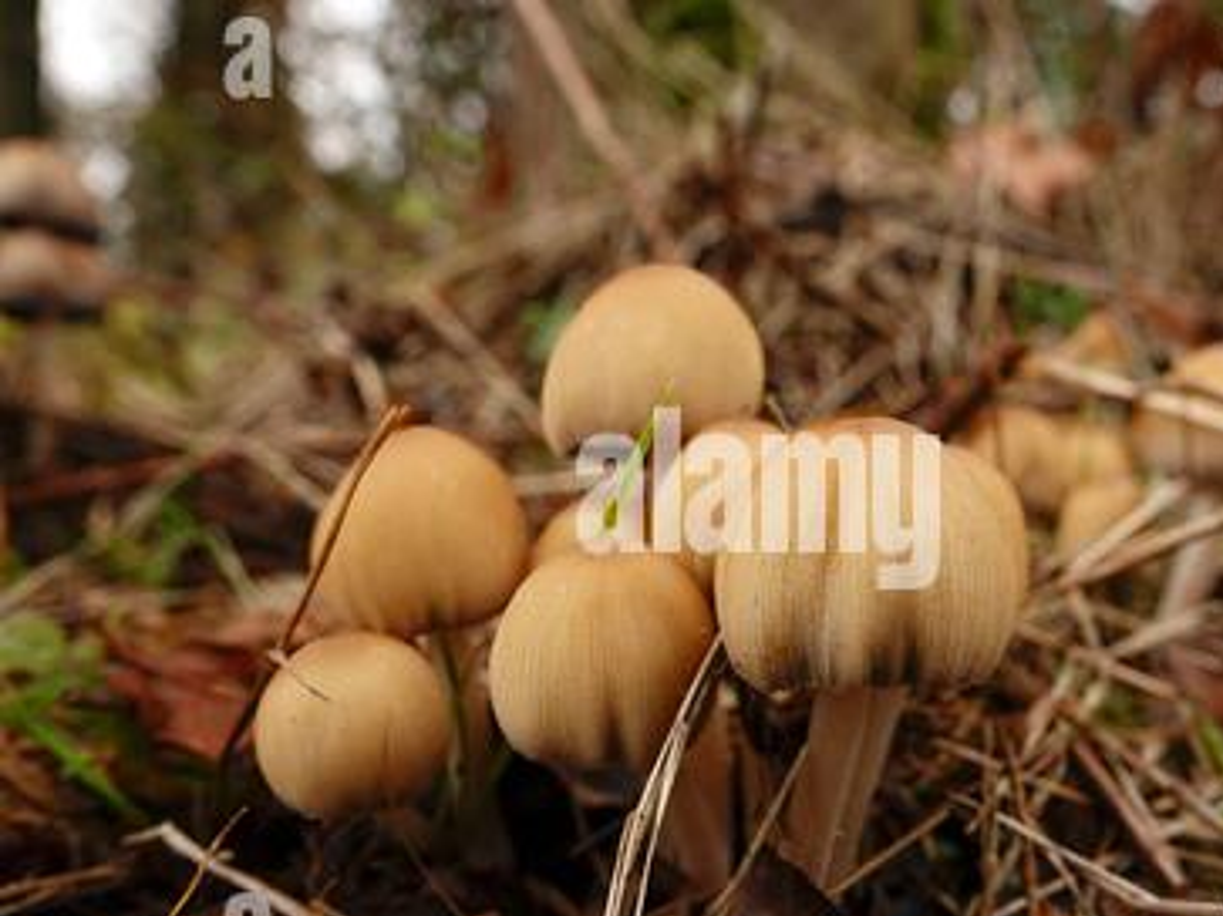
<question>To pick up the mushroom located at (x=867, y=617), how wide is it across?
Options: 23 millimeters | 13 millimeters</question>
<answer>23 millimeters</answer>
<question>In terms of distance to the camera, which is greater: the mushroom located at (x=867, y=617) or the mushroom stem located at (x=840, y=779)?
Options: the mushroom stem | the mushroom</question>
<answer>the mushroom stem</answer>
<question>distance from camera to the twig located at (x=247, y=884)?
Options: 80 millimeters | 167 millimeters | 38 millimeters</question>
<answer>167 millimeters</answer>
